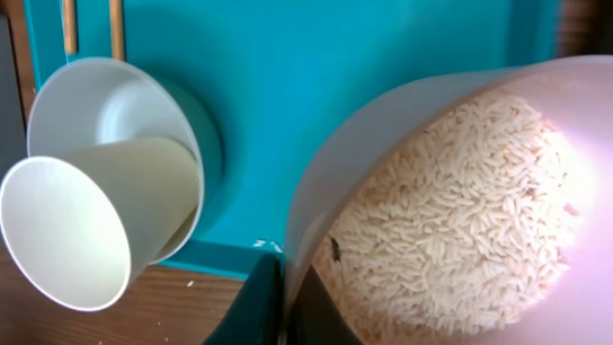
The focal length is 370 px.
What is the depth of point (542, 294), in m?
0.128
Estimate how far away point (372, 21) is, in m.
0.192
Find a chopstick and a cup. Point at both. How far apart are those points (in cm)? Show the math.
Chopstick: at (120, 31), depth ≈ 23.5 cm
Cup: at (97, 203), depth ≈ 16.4 cm
Offset in the image plane ≈ 10.1 cm
Depth offset = 23.5 − 16.4 = 7.1 cm
Total distance = √(offset in the image plane² + depth offset²) = √(10.1² + 7.1²) = 12.3 cm
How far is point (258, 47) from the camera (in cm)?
21.2
